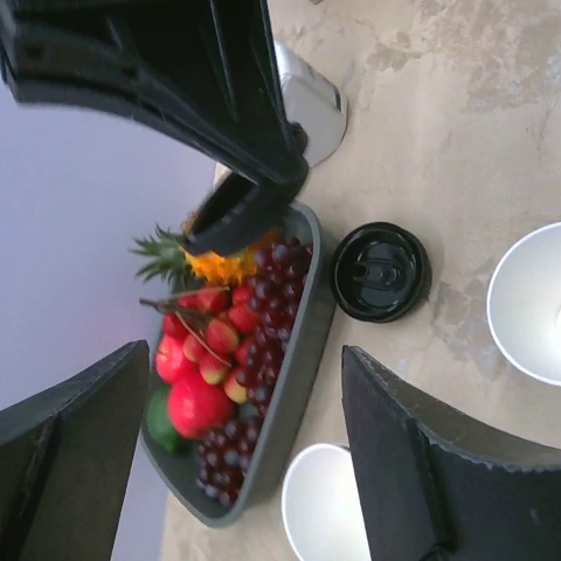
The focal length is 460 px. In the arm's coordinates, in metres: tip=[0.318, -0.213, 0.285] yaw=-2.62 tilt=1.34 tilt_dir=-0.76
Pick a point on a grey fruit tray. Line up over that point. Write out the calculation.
Grey fruit tray: at (299, 368)
Going straight down, the gripper lands at: (557, 406)
Error right in the image ≈ -0.203 m
Error up in the image ≈ 0.048 m
Image right, in the arm's axes = (cos(yaw), sin(yaw)) = (cos(-2.62), sin(-2.62)) = (-0.867, -0.498)
Image up, in the arm's axes = (-sin(yaw), cos(yaw)) = (0.498, -0.867)
Move = error right × image right + error up × image up = -0.203 × (-0.867, -0.498) + 0.048 × (0.498, -0.867) = (0.200, 0.059) m
New position = tip + move = (0.318, -0.213) + (0.200, 0.059) = (0.518, -0.154) m
Length of the move = √(0.200² + 0.059²) = 0.209 m
Lined up already (within 0.02 m)? 0.209 ≥ 0.02, so no
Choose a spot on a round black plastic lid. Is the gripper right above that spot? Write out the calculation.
Round black plastic lid: at (380, 263)
Going straight down, the gripper lands at: (557, 406)
Error right in the image ≈ -0.110 m
Error up in the image ≈ 0.134 m
Image right, in the arm's axes = (cos(yaw), sin(yaw)) = (cos(-2.62), sin(-2.62)) = (-0.867, -0.498)
Image up, in the arm's axes = (-sin(yaw), cos(yaw)) = (0.498, -0.867)
Move = error right × image right + error up × image up = -0.110 × (-0.867, -0.498) + 0.134 × (0.498, -0.867) = (0.162, -0.061) m
New position = tip + move = (0.318, -0.213) + (0.162, -0.061) = (0.480, -0.274) m
Length of the move = √(0.162² + (-0.061)²) = 0.173 m
Lined up (within 0.02 m)? 0.173 ≥ 0.02, so no
